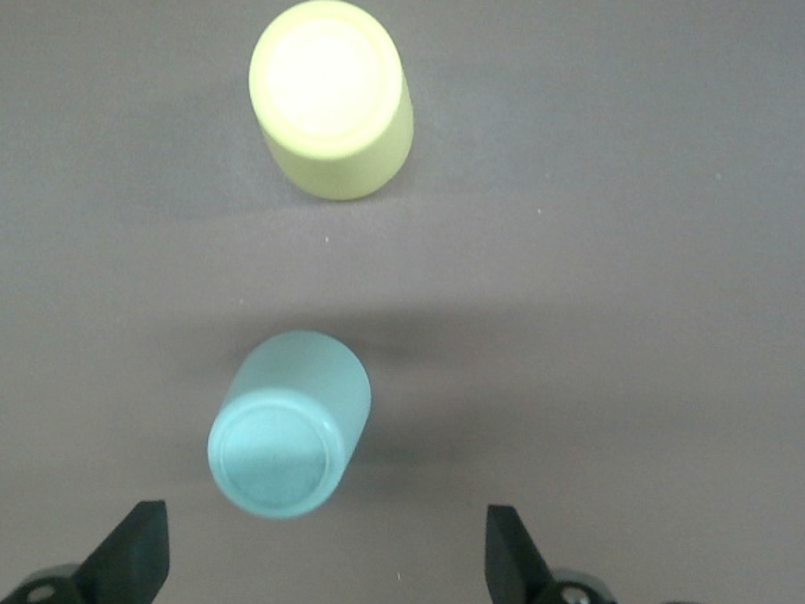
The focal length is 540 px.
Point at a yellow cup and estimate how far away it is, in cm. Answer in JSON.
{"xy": [329, 88], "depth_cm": 19.7}
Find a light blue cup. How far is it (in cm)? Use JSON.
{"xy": [285, 434], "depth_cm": 21.3}
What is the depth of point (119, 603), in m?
0.120
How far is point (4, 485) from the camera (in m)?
0.310
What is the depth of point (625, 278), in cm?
28.8
